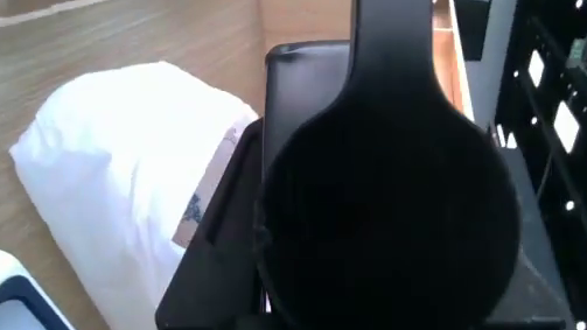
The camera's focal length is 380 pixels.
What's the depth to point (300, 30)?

Approximately 698 millimetres

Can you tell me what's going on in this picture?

A close-up view shows a large black rounded object with a handle-like stem in front of dark items, with a white bundle lying on a wooden surface beside them.

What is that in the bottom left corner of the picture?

A white object with a dark panel

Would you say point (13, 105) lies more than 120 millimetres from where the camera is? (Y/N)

Y

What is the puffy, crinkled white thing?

A white bag or wrapped bundle

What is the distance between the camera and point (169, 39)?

Approximately 456 millimetres

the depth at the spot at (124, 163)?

Approximately 294 millimetres

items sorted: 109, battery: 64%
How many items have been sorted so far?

So far, 109 items have been sorted.

